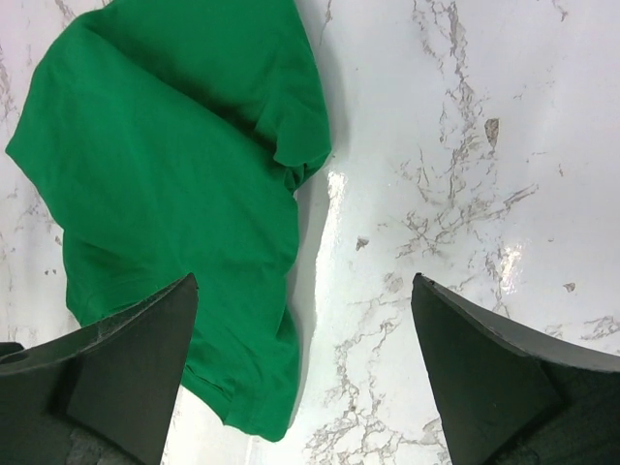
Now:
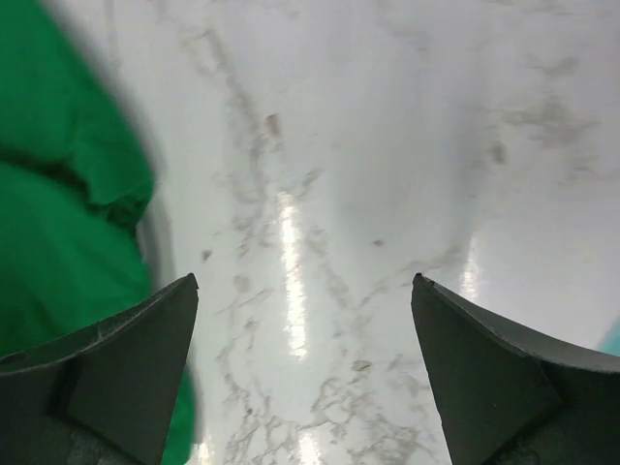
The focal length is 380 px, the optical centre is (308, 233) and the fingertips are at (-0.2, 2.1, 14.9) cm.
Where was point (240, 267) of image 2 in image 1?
[396, 266]
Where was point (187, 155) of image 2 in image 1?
[377, 134]
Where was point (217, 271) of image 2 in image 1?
[368, 263]
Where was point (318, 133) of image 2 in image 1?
[544, 153]
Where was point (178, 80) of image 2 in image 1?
[395, 53]
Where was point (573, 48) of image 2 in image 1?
out of view
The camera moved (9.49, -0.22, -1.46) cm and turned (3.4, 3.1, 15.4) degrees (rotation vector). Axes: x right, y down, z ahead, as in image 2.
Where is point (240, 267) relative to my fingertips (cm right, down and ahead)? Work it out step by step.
Match in image 1: (396, 266)
Lens distortion: small
With the camera's turn undone = (396, 266) rotated by (-3.4, -3.1, -15.4) degrees = (384, 266)
Disparity in x = 384 - 240 = 144 px
Pixels from centre = 384 - 308 = 76 px
Depth = (focal length * move right - pixels from centre * move ahead) / disparity = (380 * 9.49 - 76 * (-1.46)) / 144 = (3606.2 - (-110.96)) / 144 = 3717.16 / 144 = 25.8 cm
Right of the camera = (x - centre x) * depth / focal length = (240 - 308) * 25.8 / 380 = -4.6 cm
Down from the camera = (y - centre y) * depth / focal length = (267 - 233) * 25.8 / 380 = 2.3 cm
From the fingertips = (right, down, depth) - fingertips = (-4.6, 2.3, 25.8) - (-0.2, 2.1, 14.9) = (-4.4, 0.2, 10.9) cm
Between the fingers? no
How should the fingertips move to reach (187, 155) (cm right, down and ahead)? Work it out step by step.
Match in image 1: (377, 134)
Lens distortion: small
With the camera's turn undone = (377, 134) rotated by (-3.4, -3.1, -15.4) degrees = (330, 146)
Disparity in x = 330 - 187 = 143 px
Pixels from centre = 330 - 308 = 22 px
Depth = (focal length * move right - pixels from centre * move ahead) / disparity = (380 * 9.49 - 22 * (-1.46)) / 143 = (3606.2 - (-32.12)) / 143 = 3638.32 / 143 = 25.4 cm
Right of the camera = (x - centre x) * depth / focal length = (187 - 308) * 25.4 / 380 = -8.1 cm
Down from the camera = (y - centre y) * depth / focal length = (155 - 233) * 25.4 / 380 = -5.2 cm
From the fingertips = (right, down, depth) - fingertips = (-8.1, -5.2, 25.4) - (-0.2, 2.1, 14.9) = (-7.9, -7.3, 10.5) cm
Between the fingers? no
